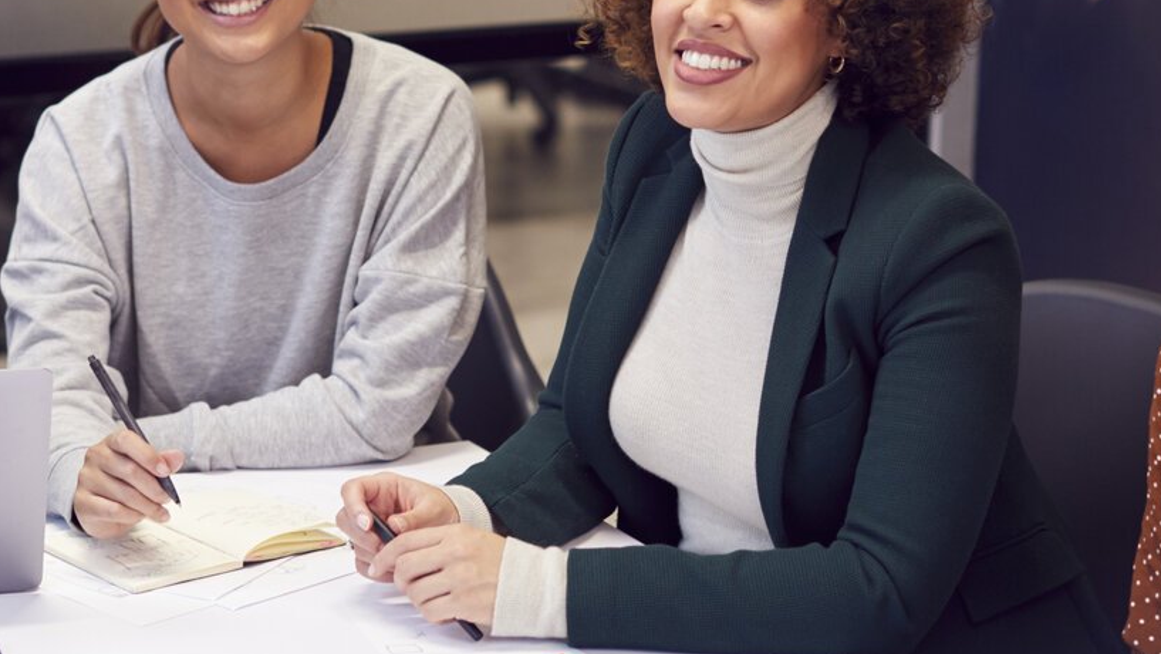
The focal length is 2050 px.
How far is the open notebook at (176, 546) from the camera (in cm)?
192.2
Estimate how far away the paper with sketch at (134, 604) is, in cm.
180.1
